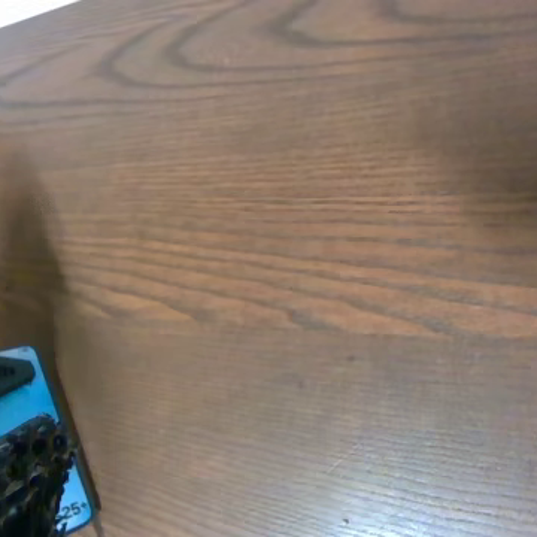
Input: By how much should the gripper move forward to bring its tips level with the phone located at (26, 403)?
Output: 221 millimeters or so.
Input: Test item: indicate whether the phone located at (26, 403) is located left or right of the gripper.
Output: Going by the photo, left.
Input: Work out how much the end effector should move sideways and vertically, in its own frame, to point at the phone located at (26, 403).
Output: Move 204 millimeters to the left and 180 millimeters down.
